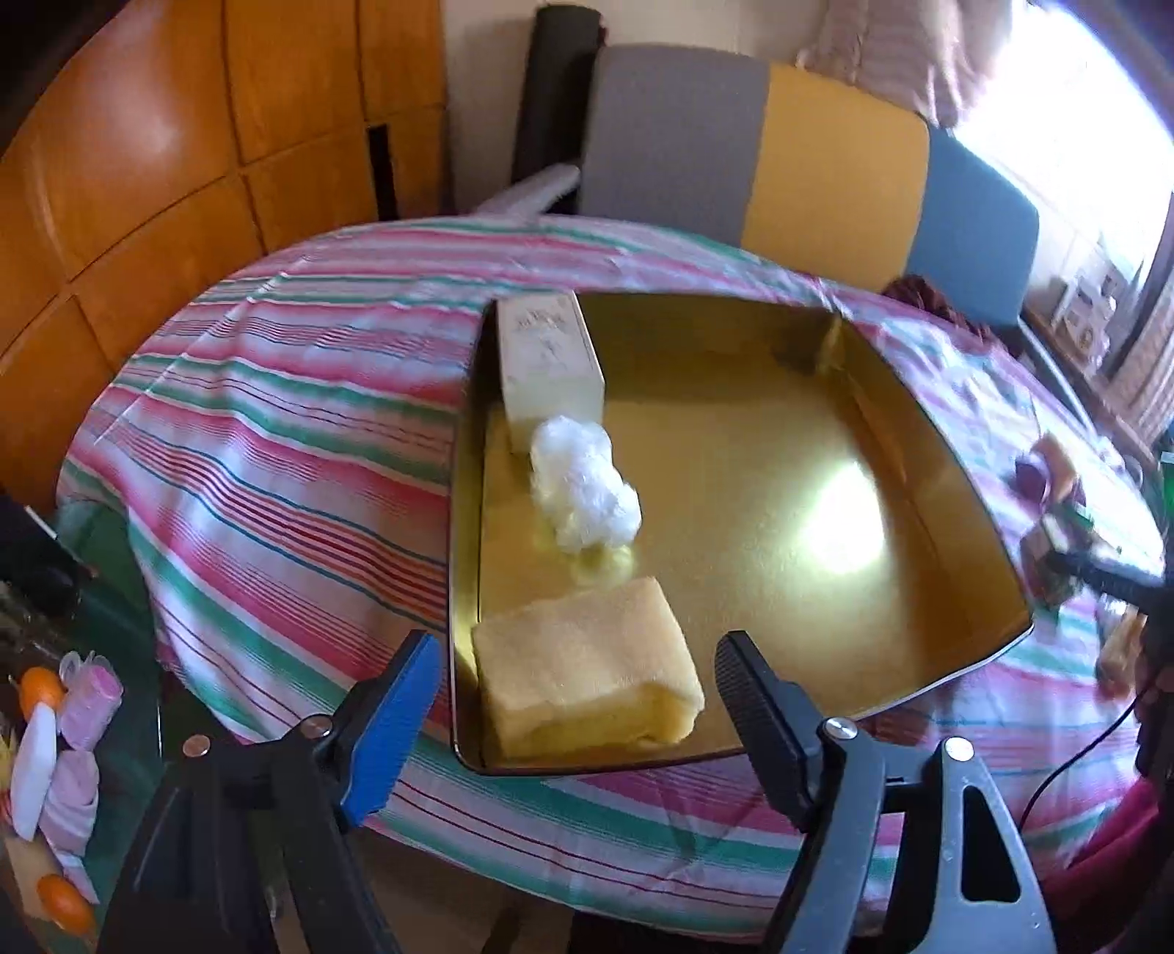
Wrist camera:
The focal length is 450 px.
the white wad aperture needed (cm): 4.0
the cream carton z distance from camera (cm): 22.6
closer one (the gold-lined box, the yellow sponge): yellow sponge
